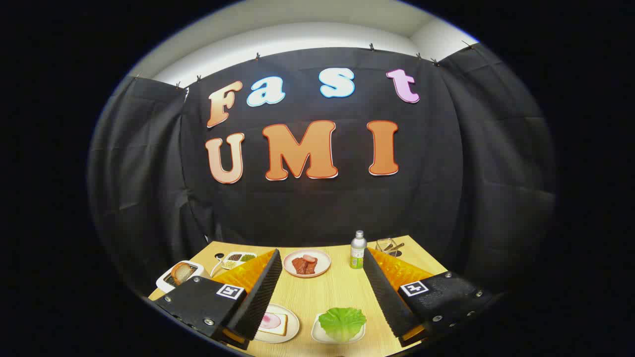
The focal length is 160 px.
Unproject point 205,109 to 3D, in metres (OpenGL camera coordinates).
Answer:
(-0.811, 0.598, -0.788)

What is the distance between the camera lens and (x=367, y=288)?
0.432 metres

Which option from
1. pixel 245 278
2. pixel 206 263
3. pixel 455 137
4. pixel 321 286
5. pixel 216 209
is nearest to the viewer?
pixel 245 278

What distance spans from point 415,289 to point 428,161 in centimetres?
87.2

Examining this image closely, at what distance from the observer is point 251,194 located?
84.7cm

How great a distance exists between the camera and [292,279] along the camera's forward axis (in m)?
0.509

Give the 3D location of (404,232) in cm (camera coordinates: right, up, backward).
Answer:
(45.5, -30.0, -78.6)

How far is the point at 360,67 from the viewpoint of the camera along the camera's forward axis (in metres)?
0.679

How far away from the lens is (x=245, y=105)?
0.760 m

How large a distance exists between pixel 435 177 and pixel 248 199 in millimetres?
1048

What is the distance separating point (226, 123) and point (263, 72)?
43.4 centimetres

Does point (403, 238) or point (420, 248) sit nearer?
point (420, 248)

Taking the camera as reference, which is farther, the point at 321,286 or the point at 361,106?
the point at 361,106

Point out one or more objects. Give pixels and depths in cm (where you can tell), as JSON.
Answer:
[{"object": "white plate", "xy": [292, 325]}, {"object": "browned bread slice", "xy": [182, 272]}, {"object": "wooden table", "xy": [338, 290], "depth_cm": 44.0}, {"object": "small white tray", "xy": [322, 336]}, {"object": "green label", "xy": [358, 250], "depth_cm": 52.6}]

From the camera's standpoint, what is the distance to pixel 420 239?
775mm

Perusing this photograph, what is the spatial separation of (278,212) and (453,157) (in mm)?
1051

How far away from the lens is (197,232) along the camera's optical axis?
2.884ft

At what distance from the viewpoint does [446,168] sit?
0.707m
